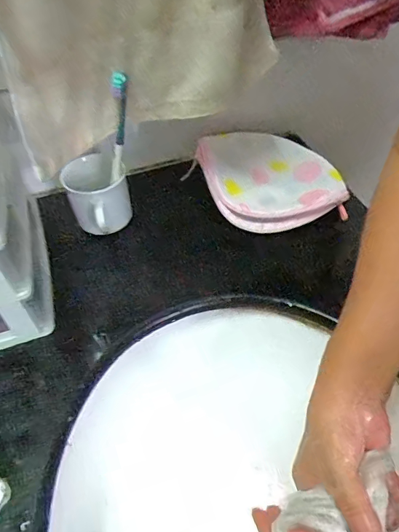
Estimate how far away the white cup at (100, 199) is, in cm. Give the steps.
Edges: (83, 155), (116, 232)
Real size ≈ 10.6 cm
Apparent size = sqrt((116 - 83)^2 + (232 - 155)^2) = 84 px
Focal length ≈ 410 px
Depth = focal length * real size / apparent size = 410 * 10.6 / 84 = 51.7 cm
